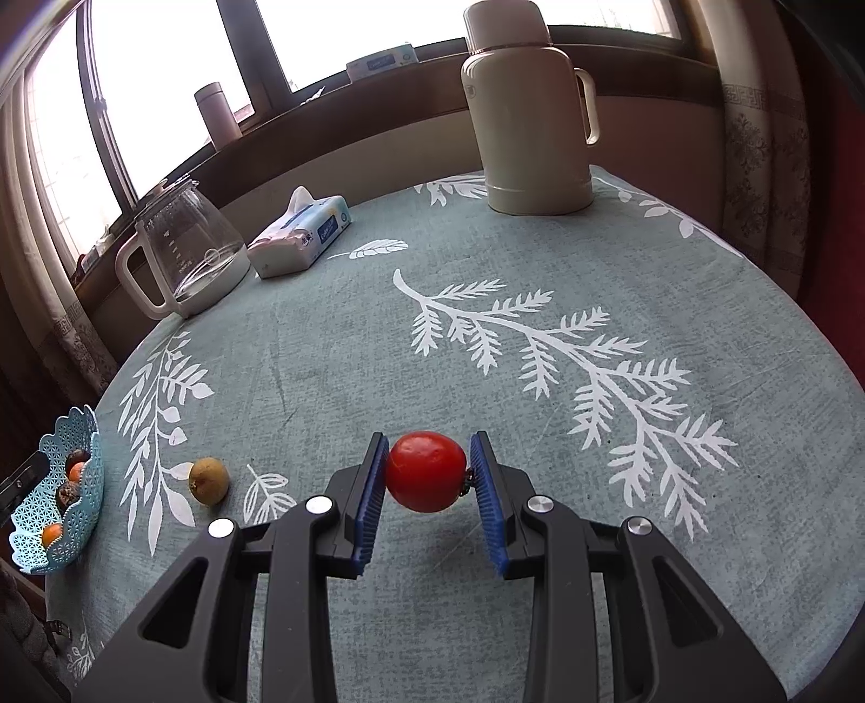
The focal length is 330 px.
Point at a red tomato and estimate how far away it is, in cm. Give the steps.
Position in the image: (425, 477)
Edges: (387, 465), (464, 478)
Size in pixels = sqrt((464 - 387)**2 + (478 - 465)**2) = 78 px
Actual size ~ 2.6 cm
Depth = focal length * actual size / size in pixels = 330 * 2.6 / 78 = 11.0 cm
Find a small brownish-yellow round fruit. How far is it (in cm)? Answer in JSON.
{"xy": [208, 477], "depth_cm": 15.0}
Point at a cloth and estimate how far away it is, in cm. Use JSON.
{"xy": [626, 359], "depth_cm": 15.3}
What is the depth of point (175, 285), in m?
0.395
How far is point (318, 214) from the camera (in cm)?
37.3
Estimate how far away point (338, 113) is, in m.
0.467
